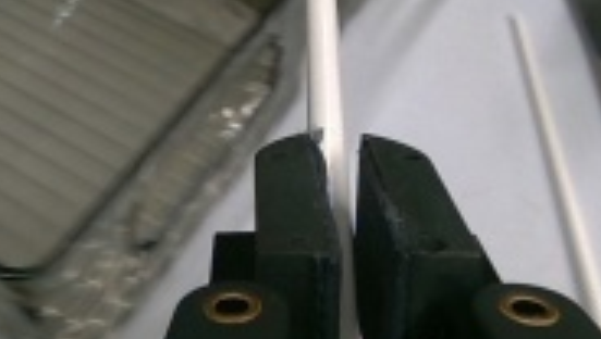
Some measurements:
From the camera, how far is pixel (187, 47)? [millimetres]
306
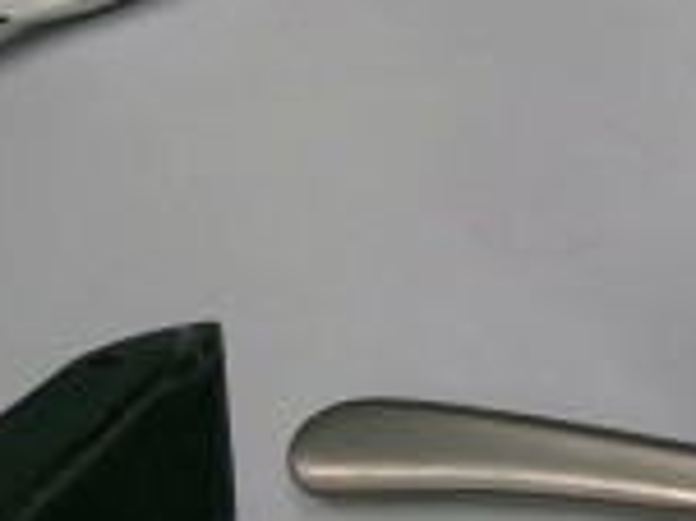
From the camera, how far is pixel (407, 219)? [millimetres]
208
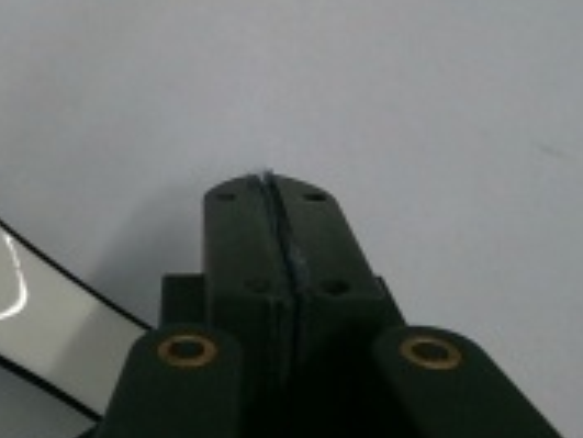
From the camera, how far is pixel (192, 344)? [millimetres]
71
